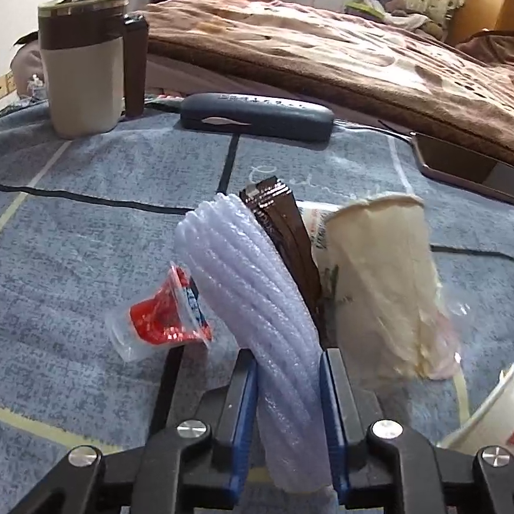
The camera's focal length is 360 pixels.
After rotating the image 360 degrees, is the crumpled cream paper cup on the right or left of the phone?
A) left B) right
A
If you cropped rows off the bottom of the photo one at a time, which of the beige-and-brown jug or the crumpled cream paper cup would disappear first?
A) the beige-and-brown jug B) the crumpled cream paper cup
B
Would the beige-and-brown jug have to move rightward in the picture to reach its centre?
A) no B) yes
B
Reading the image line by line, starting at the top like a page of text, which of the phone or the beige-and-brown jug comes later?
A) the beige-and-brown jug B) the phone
B
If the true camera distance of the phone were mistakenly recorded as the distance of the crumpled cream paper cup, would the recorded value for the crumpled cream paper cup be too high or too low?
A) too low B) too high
B
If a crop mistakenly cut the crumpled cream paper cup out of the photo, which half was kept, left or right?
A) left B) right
A
